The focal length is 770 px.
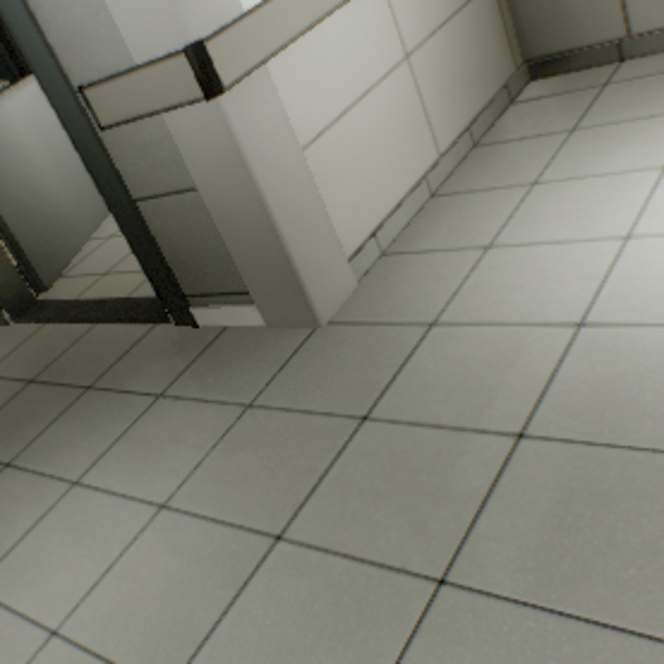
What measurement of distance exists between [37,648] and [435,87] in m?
2.94

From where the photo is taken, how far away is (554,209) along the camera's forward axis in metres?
3.13

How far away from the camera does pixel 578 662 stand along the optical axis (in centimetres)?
155

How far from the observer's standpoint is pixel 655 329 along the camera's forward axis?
2.31m

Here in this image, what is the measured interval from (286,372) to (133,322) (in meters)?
1.26

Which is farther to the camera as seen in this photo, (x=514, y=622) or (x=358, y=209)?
(x=358, y=209)

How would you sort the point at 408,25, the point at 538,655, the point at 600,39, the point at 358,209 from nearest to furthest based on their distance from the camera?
the point at 538,655 → the point at 358,209 → the point at 408,25 → the point at 600,39

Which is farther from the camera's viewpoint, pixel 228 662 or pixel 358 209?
pixel 358 209

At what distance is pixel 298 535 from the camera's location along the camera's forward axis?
2102mm

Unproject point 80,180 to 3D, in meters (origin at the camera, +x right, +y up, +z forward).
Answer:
(-1.83, 1.08, 5.32)

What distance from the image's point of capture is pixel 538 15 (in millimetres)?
4266

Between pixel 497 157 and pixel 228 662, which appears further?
pixel 497 157

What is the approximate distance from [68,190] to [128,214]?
7.32ft

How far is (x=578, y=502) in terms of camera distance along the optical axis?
188cm

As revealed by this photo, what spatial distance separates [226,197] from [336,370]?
76 cm

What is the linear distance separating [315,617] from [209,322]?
5.84 ft

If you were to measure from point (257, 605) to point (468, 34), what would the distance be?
3100 mm

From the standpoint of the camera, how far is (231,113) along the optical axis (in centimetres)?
261

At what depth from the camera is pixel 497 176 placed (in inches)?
142

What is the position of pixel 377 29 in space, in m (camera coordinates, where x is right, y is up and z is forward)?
(0.17, 1.29, 3.35)

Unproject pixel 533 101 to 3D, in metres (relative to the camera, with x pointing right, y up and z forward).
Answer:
(1.02, 1.21, 4.21)

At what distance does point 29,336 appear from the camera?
418 cm

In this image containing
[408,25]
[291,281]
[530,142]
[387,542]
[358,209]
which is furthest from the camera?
[530,142]
